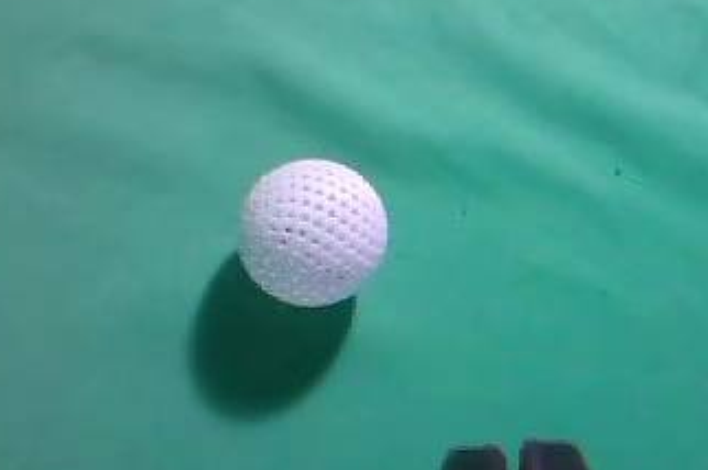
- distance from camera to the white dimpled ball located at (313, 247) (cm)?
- 27.7 centimeters or so.
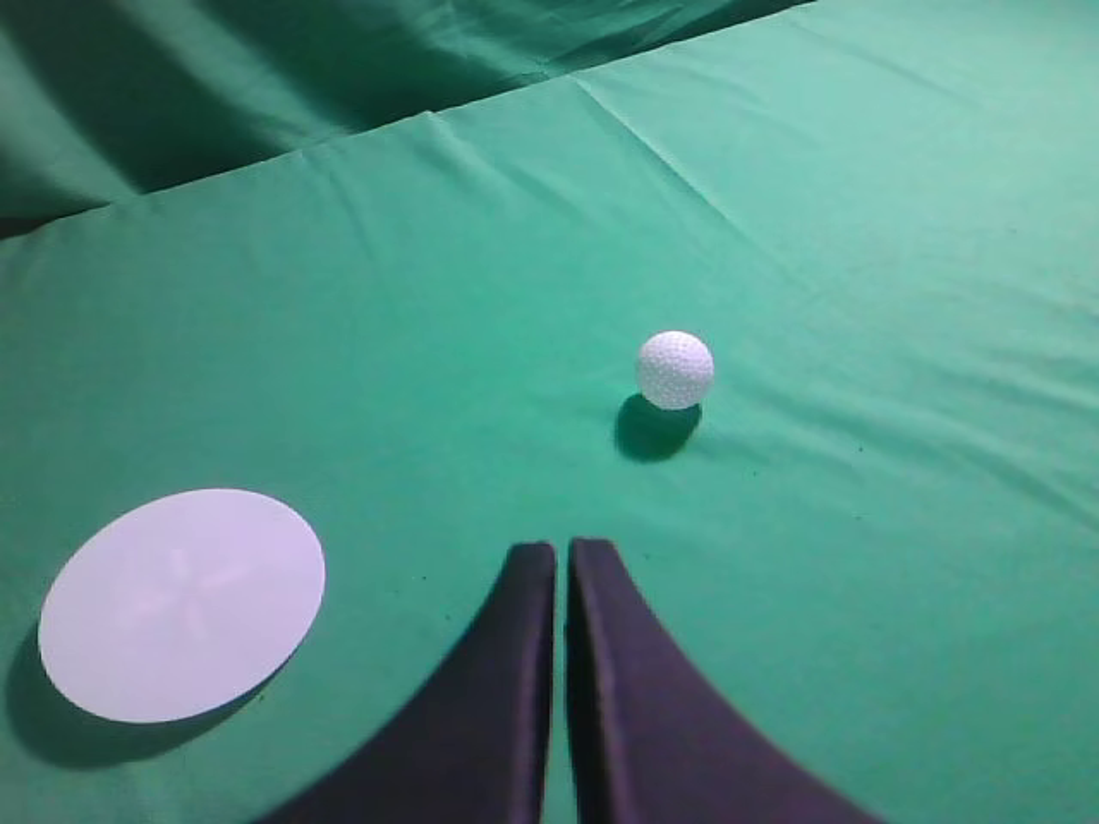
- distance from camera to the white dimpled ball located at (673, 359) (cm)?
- 41.8 centimeters or so.
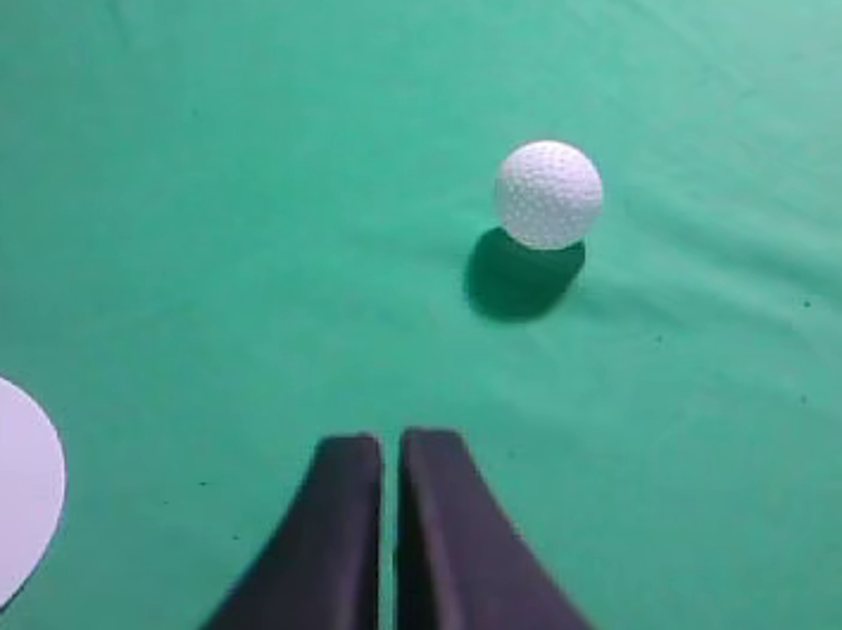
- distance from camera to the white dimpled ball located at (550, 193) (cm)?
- 41.8 centimeters or so.
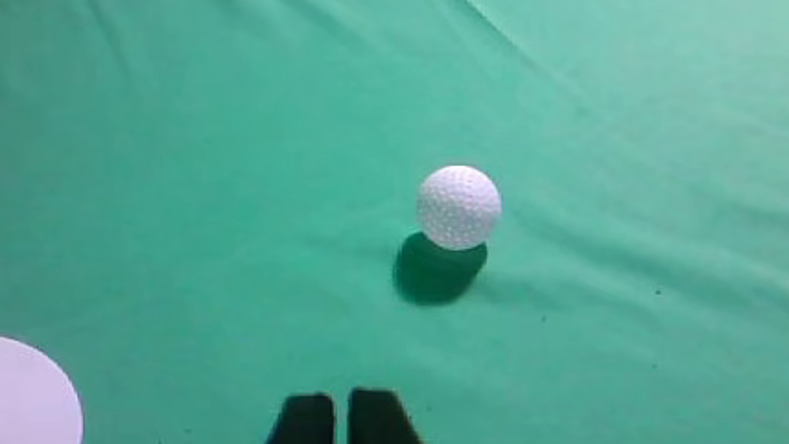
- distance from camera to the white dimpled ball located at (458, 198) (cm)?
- 41.7 centimeters or so.
